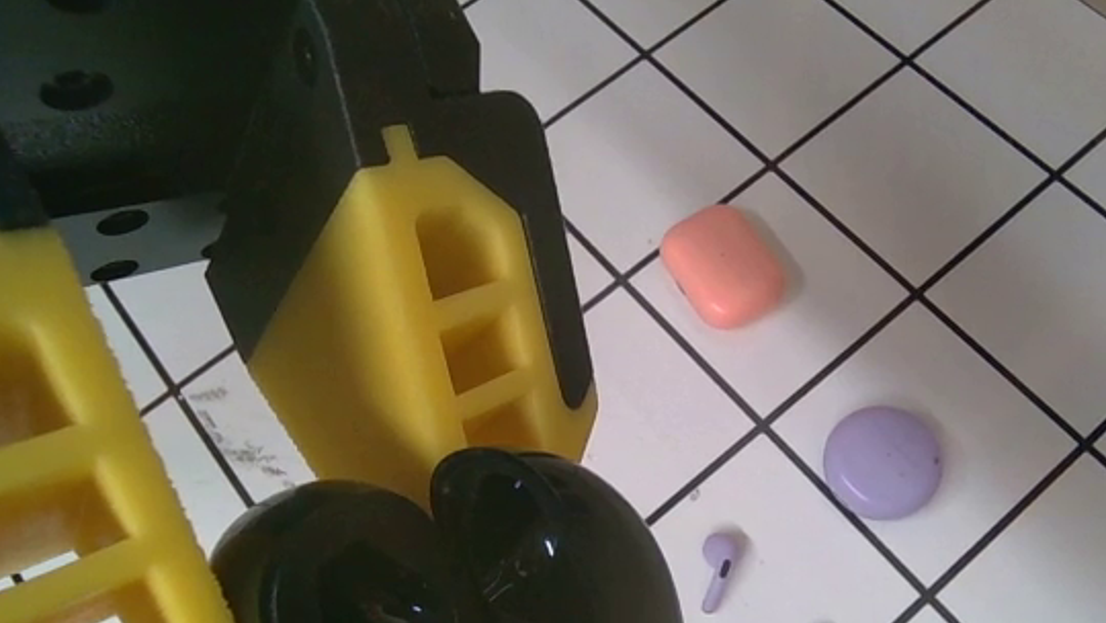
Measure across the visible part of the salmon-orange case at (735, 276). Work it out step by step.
Physical size ≈ 5.9 cm
Edges: (695, 216), (763, 318)
Apparent size = √((763 − 695)² + (318 − 216)²) = 123 px
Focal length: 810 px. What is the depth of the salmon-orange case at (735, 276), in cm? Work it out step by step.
Depth = focal length × physical size / apparent size = 810 × 5.9 / 123 = 38.9 cm
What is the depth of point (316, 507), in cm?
8.1
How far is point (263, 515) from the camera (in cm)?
8.2
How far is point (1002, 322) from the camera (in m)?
0.375
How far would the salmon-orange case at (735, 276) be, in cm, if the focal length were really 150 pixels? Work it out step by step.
Depth = focal length × physical size / apparent size = 150 × 5.9 / 123 = 7.2 cm
